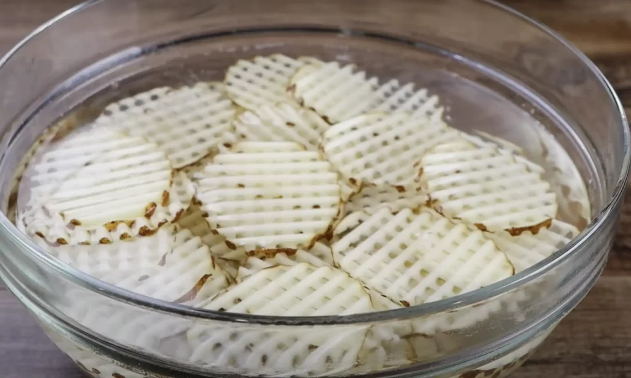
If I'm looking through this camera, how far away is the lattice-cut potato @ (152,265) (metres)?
~0.363 m.

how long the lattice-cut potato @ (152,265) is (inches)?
~2.6 in.

